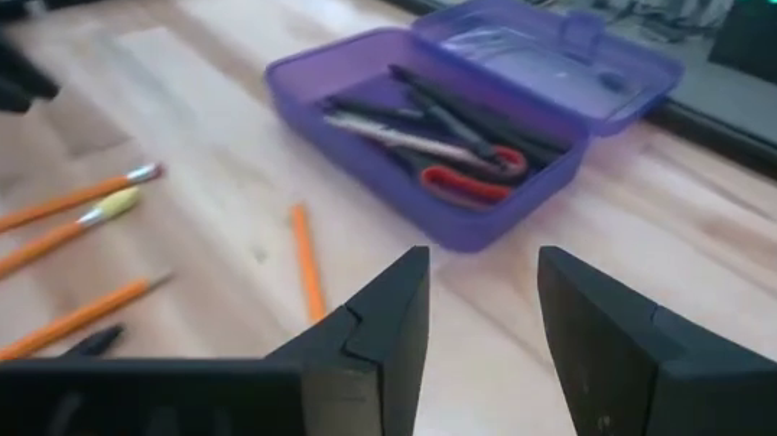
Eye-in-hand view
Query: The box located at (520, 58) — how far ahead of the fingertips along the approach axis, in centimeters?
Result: ~37.4 cm
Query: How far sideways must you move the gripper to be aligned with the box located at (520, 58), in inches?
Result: 2.6 in right
